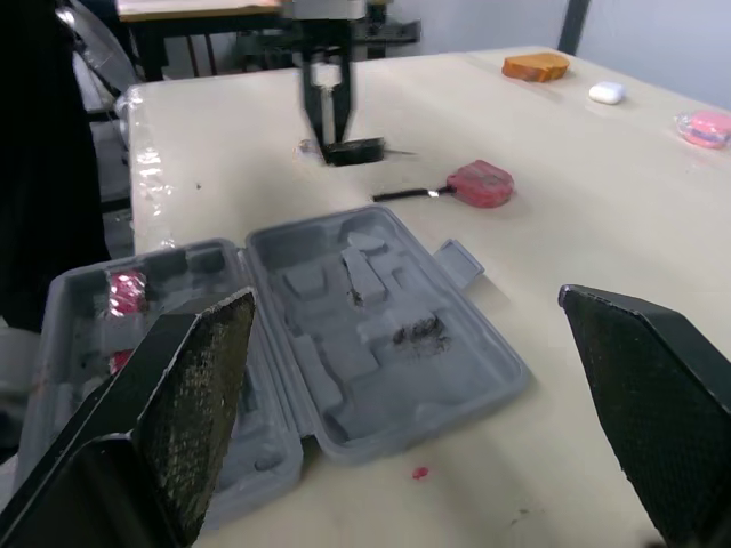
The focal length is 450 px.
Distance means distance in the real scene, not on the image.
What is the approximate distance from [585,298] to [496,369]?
0.569 ft

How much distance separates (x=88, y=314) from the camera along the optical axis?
0.969ft

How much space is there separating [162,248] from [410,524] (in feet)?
0.92

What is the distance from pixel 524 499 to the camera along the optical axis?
8.25 inches

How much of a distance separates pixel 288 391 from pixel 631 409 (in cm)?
18.9

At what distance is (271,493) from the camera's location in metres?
0.20

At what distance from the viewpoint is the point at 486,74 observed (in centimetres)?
71.1

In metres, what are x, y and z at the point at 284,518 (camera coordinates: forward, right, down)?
(0.204, -0.037, 0.112)

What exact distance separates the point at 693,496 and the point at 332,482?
181mm

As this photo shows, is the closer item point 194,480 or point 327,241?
point 194,480

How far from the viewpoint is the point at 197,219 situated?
1.289ft

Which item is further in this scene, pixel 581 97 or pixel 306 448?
pixel 581 97

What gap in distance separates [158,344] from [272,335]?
0.665 ft

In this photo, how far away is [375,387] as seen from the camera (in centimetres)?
24.8

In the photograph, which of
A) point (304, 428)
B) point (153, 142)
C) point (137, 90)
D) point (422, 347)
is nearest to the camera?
point (304, 428)

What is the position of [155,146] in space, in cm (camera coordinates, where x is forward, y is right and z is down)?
(52.5, -24.6, -14.9)

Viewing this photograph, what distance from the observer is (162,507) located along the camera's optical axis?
6.0 cm

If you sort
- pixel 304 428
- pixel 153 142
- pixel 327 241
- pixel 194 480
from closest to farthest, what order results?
pixel 194 480 < pixel 304 428 < pixel 327 241 < pixel 153 142

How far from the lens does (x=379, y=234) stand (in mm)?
349

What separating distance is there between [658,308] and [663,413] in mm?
19

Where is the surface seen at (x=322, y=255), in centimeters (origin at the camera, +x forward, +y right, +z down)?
(33.8, -3.2, -1.4)

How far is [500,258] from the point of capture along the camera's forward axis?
1.113 ft
